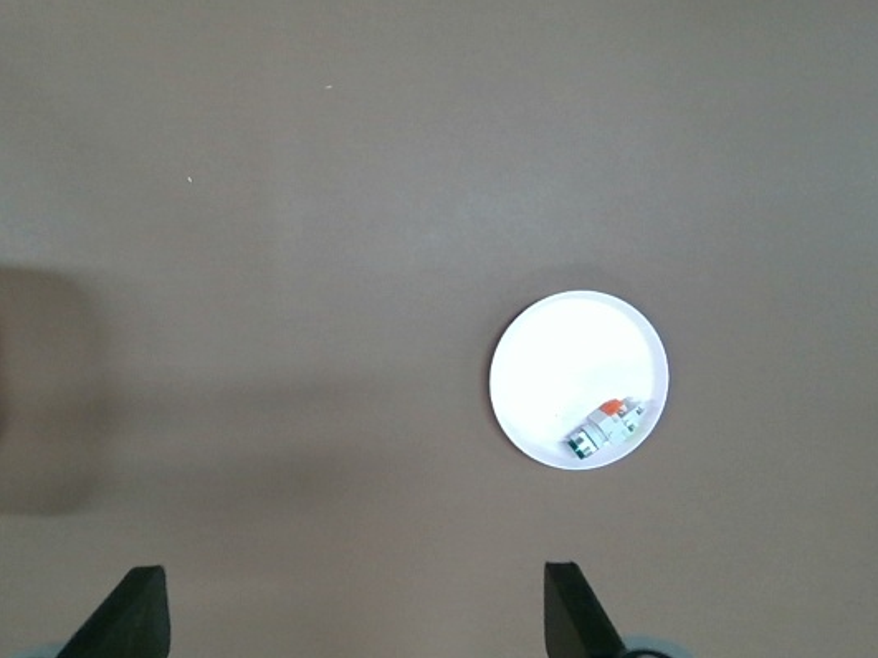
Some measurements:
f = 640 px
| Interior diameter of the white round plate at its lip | 173 mm |
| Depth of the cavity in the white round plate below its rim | 12 mm |
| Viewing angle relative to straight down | 6° |
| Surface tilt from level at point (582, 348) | 2° |
